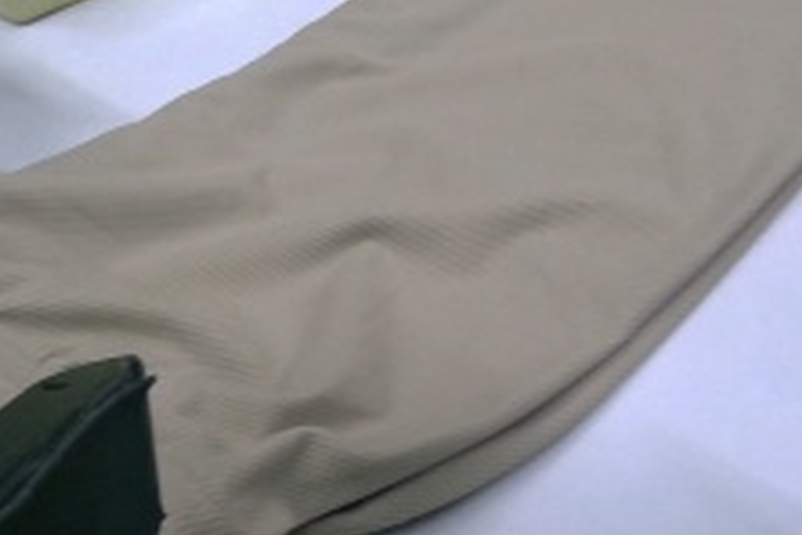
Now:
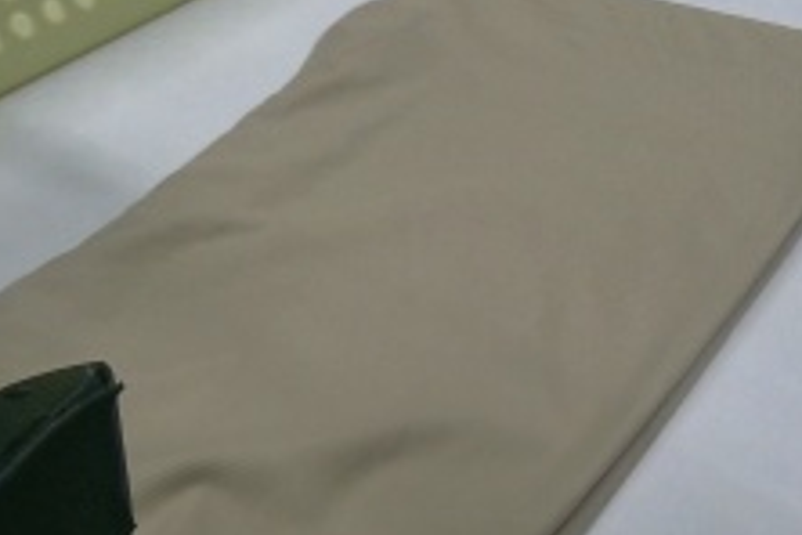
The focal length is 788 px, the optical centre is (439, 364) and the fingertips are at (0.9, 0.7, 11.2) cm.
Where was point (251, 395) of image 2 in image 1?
[407, 181]
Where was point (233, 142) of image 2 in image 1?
[361, 4]
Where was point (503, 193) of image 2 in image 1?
[613, 47]
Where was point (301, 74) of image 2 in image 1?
out of view
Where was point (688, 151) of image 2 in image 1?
[781, 18]
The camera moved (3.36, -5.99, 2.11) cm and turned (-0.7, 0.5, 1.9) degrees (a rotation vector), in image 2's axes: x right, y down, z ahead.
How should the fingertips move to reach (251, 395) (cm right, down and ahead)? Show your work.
In image 1: (407, 181)
Lens distortion: small
Without the rotation = (407, 181) rotated by (0.7, -0.5, -1.9) degrees = (394, 172)
Disparity in y = 172 - 395 = -223 px
Pixels from centre = 172 - 364 = -192 px
Depth = (focal length × move down - pixels from centre × move ahead) / disparity = (788 × (-5.99) - (-192) × 2.11) / (-223) = (-4720.12 - (-405.12)) / (-223) = -4315 / (-223) = 19.3 cm
Right of the camera = (x - centre x) × depth / focal length = (251 - 439) × 19.3 / 788 = -4.6 cm
Down from the camera = (y - centre y) × depth / focal length = (395 - 364) × 19.3 / 788 = 0.8 cm
Offset = (right, down, depth) - fingertips = (-4.6, 0.8, 19.3) - (0.9, 0.7, 11.2) = (-5.5, 0.1, 8.1) cm
Between the fingers? no
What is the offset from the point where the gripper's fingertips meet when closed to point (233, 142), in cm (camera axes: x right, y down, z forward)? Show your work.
In image 1: (361, 4)
Lens distortion: small
Without the rotation = (361, 4) rotated by (0.7, -0.5, -1.9) degrees = (341, -5)
Disparity in y = -5 - 142 = -147 px
Pixels from centre = -5 - 364 = -369 px
Depth = (focal length × move down - pixels from centre × move ahead) / disparity = (788 × (-5.99) - (-369) × 2.11) / (-147) = (-4720.12 - (-778.59)) / (-147) = -3941.53 / (-147) = 26.8 cm
Right of the camera = (x - centre x) × depth / focal length = (233 - 439) × 26.8 / 788 = -7.0 cm
Down from the camera = (y - centre y) × depth / focal length = (142 - 364) × 26.8 / 788 = -7.6 cm
Offset = (right, down, depth) - fingertips = (-7.0, -7.6, 26.8) - (0.9, 0.7, 11.2) = (-7.9, -8.3, 15.6) cm
Between the fingers? no
